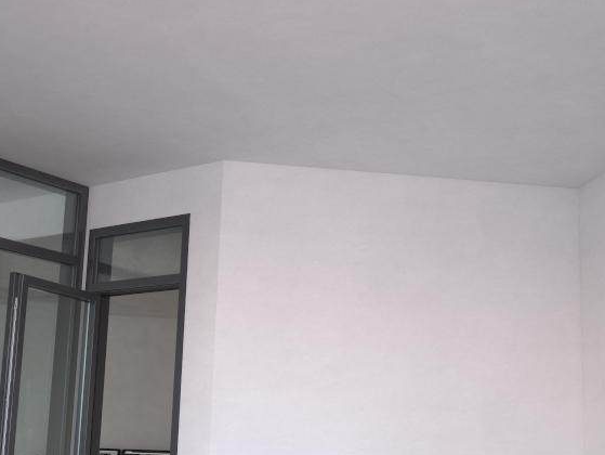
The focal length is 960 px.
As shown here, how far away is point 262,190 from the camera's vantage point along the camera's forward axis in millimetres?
5866

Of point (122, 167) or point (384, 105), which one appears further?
point (122, 167)

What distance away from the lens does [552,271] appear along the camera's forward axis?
238 inches

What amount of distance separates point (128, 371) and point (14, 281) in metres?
4.76

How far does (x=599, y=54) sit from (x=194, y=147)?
2.41 meters

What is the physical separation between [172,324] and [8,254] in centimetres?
456

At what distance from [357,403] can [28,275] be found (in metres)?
2.09

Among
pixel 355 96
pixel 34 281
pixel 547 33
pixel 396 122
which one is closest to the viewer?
pixel 547 33

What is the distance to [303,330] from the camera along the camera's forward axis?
570cm

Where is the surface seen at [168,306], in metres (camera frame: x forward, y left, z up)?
(9.57, 1.34, -0.79)

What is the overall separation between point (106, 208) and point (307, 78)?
7.58 ft

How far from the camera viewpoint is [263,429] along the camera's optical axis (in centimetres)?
553

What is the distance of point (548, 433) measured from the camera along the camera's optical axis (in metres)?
5.81

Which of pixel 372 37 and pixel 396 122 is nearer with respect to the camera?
pixel 372 37

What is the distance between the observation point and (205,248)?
5.80 metres

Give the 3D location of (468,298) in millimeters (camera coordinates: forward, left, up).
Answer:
(5923, -1025, -439)

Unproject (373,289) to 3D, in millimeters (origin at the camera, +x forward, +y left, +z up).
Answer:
(5838, -435, -380)

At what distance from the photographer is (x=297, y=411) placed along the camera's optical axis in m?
5.59

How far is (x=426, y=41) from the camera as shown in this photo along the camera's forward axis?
4.16m

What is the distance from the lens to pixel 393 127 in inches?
205

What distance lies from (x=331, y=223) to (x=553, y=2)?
2.40 meters

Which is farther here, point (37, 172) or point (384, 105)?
point (37, 172)

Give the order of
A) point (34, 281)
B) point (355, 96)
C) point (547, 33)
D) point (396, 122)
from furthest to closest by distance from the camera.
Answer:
point (34, 281), point (396, 122), point (355, 96), point (547, 33)
